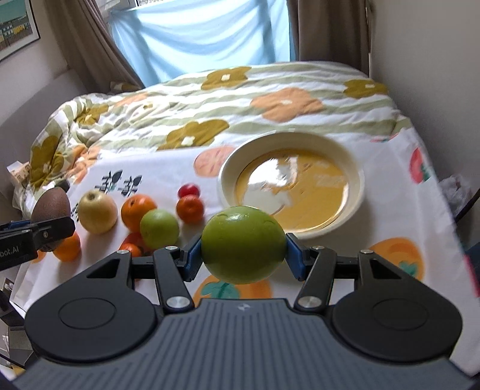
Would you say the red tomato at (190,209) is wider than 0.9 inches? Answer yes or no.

Yes

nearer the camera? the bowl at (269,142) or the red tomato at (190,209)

Looks like the red tomato.

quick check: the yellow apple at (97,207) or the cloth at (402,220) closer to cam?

Should be the cloth.

